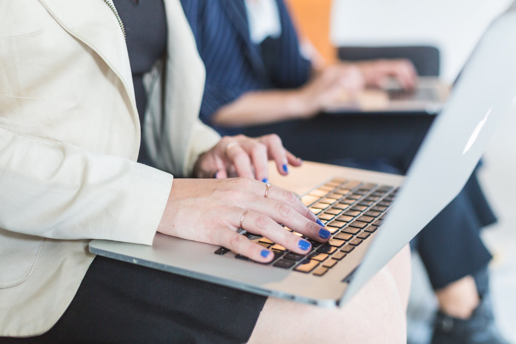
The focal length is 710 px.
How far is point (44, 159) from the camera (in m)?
0.699
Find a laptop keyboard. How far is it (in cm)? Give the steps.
Pixel: (338, 218)
Edge pixels: (216, 254), (396, 189)
Apparent span = √((396 - 216)² + (254 - 189)²) = 191 px
Real span ≈ 20.3 cm
Depth = focal length · real span / apparent span = 710 · 20.3 / 191 = 75.5 cm
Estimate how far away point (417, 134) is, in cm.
118.1
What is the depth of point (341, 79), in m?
1.213
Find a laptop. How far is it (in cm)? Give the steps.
Pixel: (396, 99)
Edge pixels: (323, 108), (448, 93)
Apparent span = √((448 - 323)² + (108 - 93)²) = 126 px
Real span ≈ 21.3 cm
Depth = focal length · real span / apparent span = 710 · 21.3 / 126 = 120.0 cm
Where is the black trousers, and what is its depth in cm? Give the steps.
Pixel: (395, 155)
Edge pixels: (317, 116), (490, 256)
Apparent span = √((490 - 317)² + (256 - 116)²) = 223 px
Real span ≈ 37.5 cm
Depth = focal length · real span / apparent span = 710 · 37.5 / 223 = 119.4 cm
